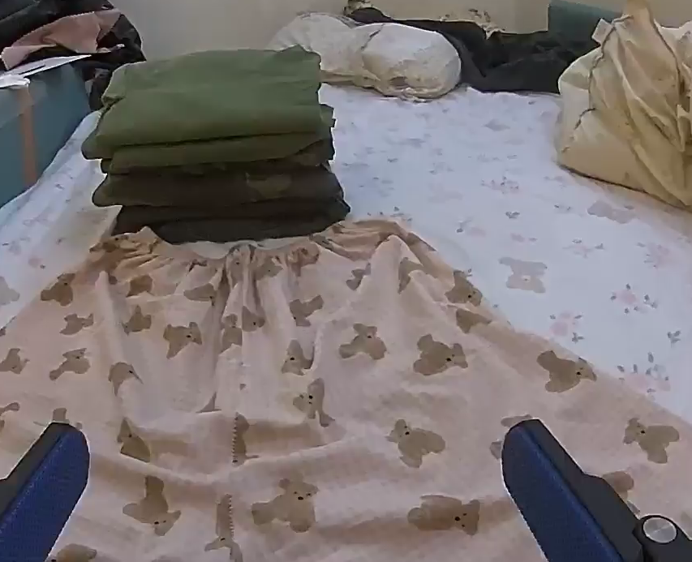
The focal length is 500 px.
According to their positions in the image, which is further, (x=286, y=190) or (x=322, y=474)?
(x=286, y=190)

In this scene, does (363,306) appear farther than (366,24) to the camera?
No

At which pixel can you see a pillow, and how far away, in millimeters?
(397, 57), 1076 millimeters

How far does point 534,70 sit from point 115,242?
3.352ft

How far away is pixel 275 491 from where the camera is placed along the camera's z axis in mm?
317

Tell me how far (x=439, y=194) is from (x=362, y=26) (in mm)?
816

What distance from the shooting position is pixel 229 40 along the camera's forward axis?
4.741ft

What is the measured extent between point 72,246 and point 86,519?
0.40m

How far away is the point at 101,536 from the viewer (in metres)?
0.28

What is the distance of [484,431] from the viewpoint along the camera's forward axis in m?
0.35

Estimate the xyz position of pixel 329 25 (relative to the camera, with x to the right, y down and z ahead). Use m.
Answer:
(-0.034, -0.733, 1.301)

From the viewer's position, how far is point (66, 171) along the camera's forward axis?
0.79m

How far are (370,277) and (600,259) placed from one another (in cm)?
26.9

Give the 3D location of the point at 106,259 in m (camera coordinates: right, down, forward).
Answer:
(-0.283, -0.025, 0.545)

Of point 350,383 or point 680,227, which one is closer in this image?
point 350,383

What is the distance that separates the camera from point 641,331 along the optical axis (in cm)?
42.1

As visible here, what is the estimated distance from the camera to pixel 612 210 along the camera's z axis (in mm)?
613

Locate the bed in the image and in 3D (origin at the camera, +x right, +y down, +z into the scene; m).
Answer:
[600, 264], at (0.287, -0.018, 0.510)

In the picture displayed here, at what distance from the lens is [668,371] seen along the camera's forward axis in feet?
1.24
